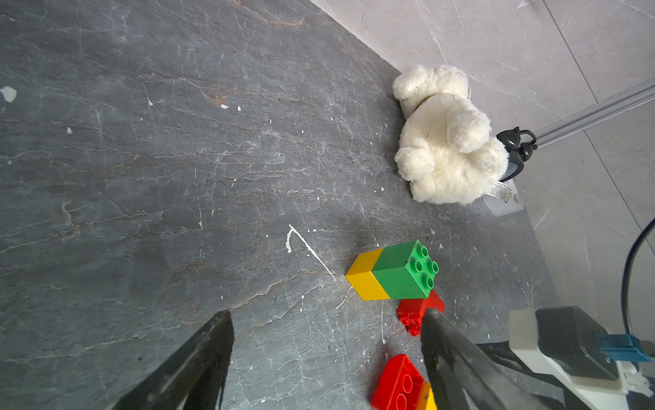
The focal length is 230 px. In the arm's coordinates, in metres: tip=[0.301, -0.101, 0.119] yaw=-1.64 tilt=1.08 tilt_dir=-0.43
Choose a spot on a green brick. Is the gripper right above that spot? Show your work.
Green brick: at (406, 269)
Going straight down, the gripper lands at: (249, 327)
Gap right in the image: about 0.096 m
Gap up in the image: about 0.038 m
Image right, in the arm's axes = (cos(yaw), sin(yaw)) = (cos(-1.64), sin(-1.64)) = (-0.069, -0.998)
Image up, in the arm's axes = (-sin(yaw), cos(yaw)) = (0.998, -0.069)
Move = gap right * image right + gap up * image up = 0.096 * (-0.069, -0.998) + 0.038 * (0.998, -0.069) = (0.031, -0.098) m
Goal = tip + move = (0.301, -0.101) + (0.031, -0.098) = (0.332, -0.199) m
Distance to move = sqrt(0.031^2 + (-0.098)^2) = 0.103 m
Lined up (within 0.02 m)? 0.103 >= 0.02, so no
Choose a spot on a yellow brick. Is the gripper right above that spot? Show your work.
Yellow brick: at (360, 276)
Going straight down, the gripper lands at: (249, 327)
Gap right in the image: about 0.095 m
Gap up in the image: about 0.041 m
Image right, in the arm's axes = (cos(yaw), sin(yaw)) = (cos(-1.64), sin(-1.64)) = (-0.069, -0.998)
Image up, in the arm's axes = (-sin(yaw), cos(yaw)) = (0.998, -0.069)
Move = gap right * image right + gap up * image up = 0.095 * (-0.069, -0.998) + 0.041 * (0.998, -0.069) = (0.034, -0.098) m
Goal = tip + move = (0.301, -0.101) + (0.034, -0.098) = (0.335, -0.199) m
Distance to move = sqrt(0.034^2 + (-0.098)^2) = 0.104 m
Lined up (within 0.02 m)? 0.104 >= 0.02, so no
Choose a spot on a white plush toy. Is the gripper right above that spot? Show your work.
White plush toy: at (451, 158)
Going straight down, the gripper lands at: (249, 327)
Gap right in the image: about 0.235 m
Gap up in the image: about 0.199 m
Image right, in the arm's axes = (cos(yaw), sin(yaw)) = (cos(-1.64), sin(-1.64)) = (-0.069, -0.998)
Image up, in the arm's axes = (-sin(yaw), cos(yaw)) = (0.998, -0.069)
Move = gap right * image right + gap up * image up = 0.235 * (-0.069, -0.998) + 0.199 * (0.998, -0.069) = (0.182, -0.248) m
Goal = tip + move = (0.301, -0.101) + (0.182, -0.248) = (0.483, -0.349) m
Distance to move = sqrt(0.182^2 + (-0.248)^2) = 0.308 m
Lined up (within 0.02 m)? 0.308 >= 0.02, so no
